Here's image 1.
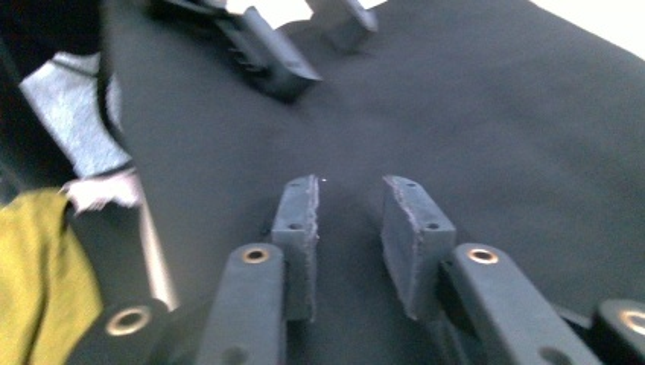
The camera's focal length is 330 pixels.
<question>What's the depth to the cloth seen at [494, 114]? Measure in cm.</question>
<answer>~18.3 cm</answer>
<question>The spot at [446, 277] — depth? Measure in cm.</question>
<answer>~6.7 cm</answer>
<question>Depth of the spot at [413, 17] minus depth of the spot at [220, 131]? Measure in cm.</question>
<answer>~7.6 cm</answer>
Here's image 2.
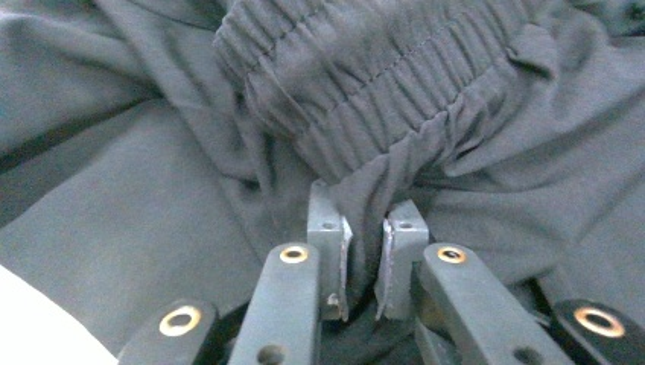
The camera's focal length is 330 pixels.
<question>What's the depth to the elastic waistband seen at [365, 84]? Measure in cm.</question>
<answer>~9.2 cm</answer>
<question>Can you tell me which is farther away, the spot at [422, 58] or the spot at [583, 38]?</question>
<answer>The spot at [583, 38]</answer>
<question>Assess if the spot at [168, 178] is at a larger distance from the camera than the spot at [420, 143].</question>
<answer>Yep</answer>
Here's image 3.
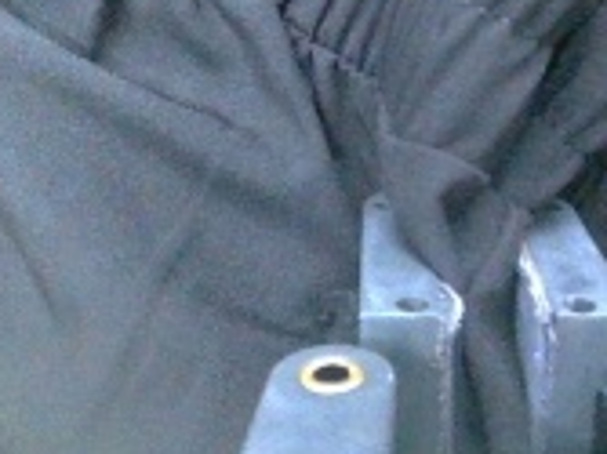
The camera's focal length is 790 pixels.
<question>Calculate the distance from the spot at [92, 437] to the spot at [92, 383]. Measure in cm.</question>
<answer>~0.9 cm</answer>
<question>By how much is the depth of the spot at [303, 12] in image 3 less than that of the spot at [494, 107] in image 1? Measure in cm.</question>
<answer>5.6 cm</answer>
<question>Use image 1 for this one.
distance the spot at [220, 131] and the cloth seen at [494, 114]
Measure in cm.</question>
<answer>~14.8 cm</answer>
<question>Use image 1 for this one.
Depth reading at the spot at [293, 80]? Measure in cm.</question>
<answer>~16.8 cm</answer>
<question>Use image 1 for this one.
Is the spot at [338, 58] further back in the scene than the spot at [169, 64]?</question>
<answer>Yep</answer>
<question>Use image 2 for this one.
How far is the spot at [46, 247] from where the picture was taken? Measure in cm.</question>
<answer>~12.0 cm</answer>
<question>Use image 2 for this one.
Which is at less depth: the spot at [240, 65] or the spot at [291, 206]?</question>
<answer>The spot at [240, 65]</answer>
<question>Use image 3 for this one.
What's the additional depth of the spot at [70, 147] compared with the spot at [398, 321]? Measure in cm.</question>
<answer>~6.5 cm</answer>
